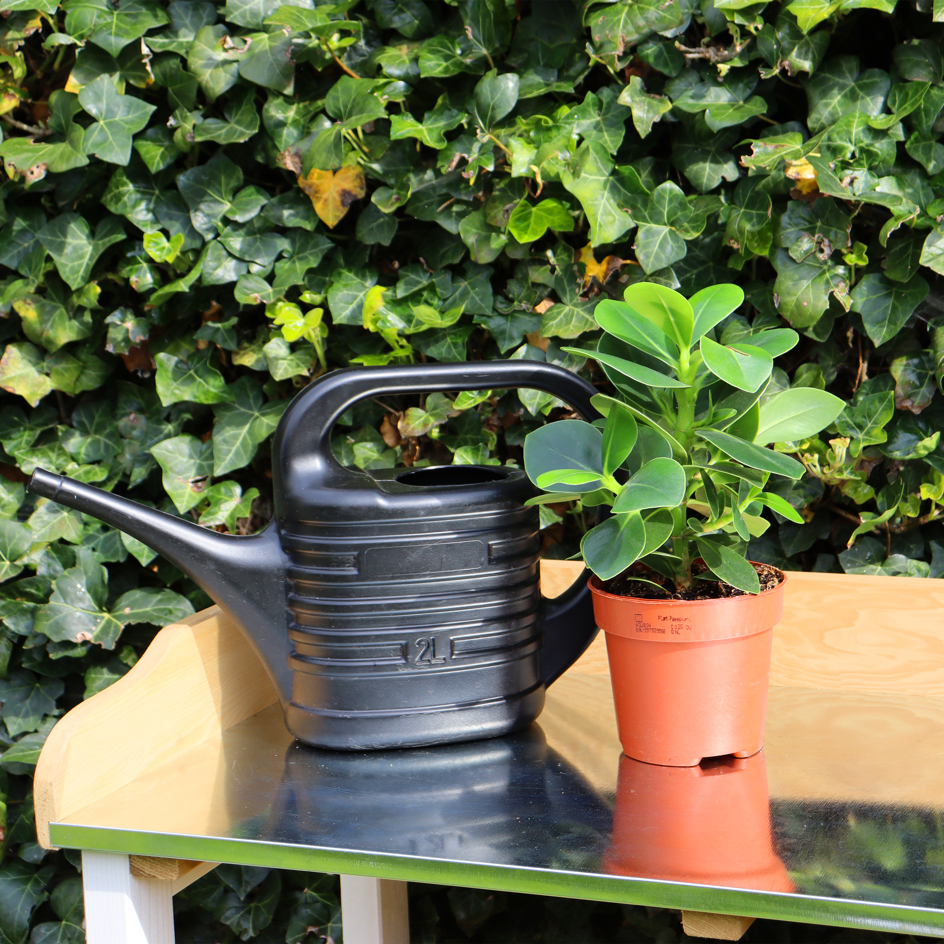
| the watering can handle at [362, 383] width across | 21.3 centimeters |
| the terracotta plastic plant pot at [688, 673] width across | 12.3 centimeters |
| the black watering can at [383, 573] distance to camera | 87.3 centimeters |
